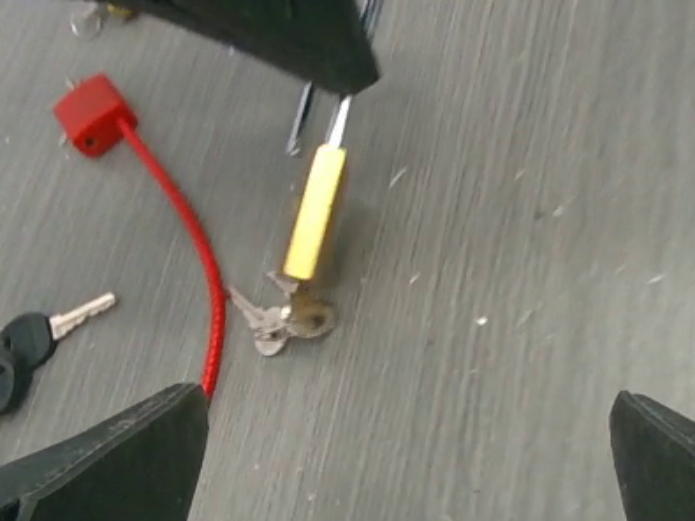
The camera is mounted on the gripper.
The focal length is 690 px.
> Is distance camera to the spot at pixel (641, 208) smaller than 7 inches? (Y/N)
N
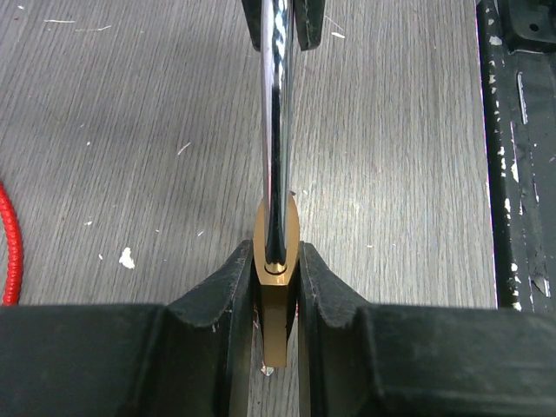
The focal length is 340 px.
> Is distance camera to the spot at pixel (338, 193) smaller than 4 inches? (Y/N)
N
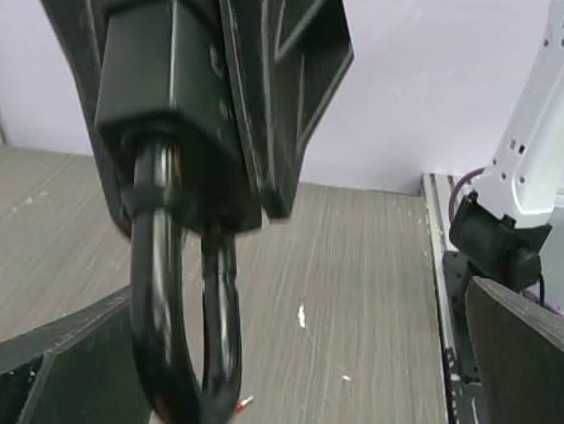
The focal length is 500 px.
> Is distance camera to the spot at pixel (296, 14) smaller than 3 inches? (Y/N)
N
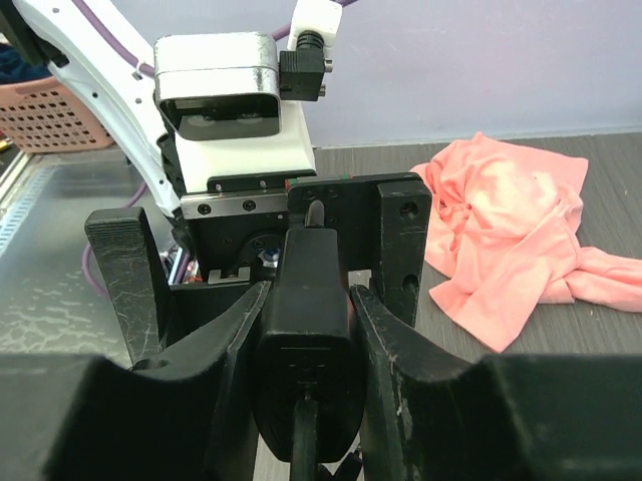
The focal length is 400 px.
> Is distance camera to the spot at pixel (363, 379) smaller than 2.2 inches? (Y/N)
N
